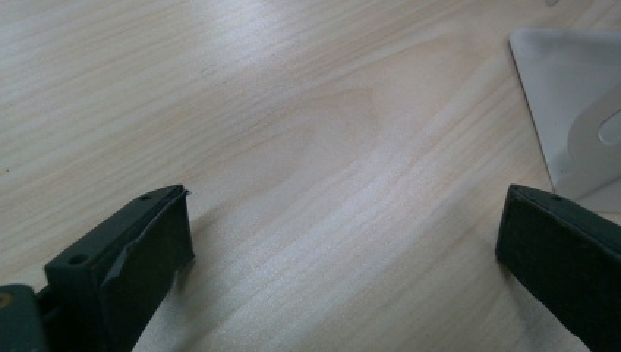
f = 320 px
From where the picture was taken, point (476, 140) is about 12.0cm away.
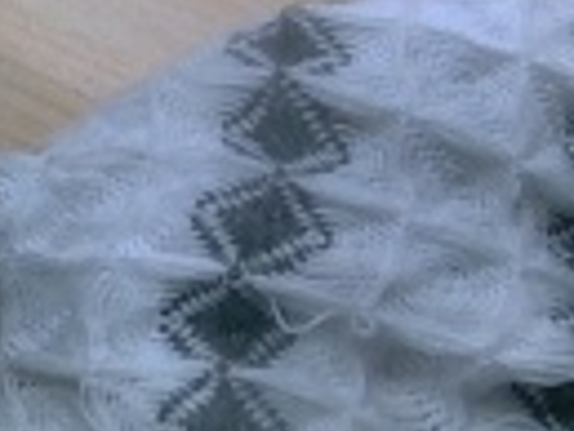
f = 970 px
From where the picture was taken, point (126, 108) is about 9.5cm away.
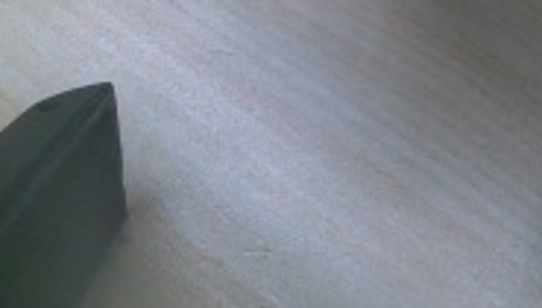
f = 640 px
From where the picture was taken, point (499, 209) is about 10.3cm away.
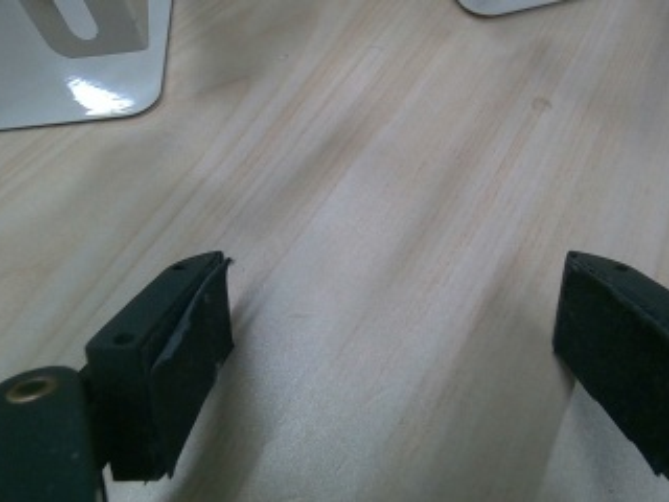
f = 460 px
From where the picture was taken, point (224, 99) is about 14.6cm away.
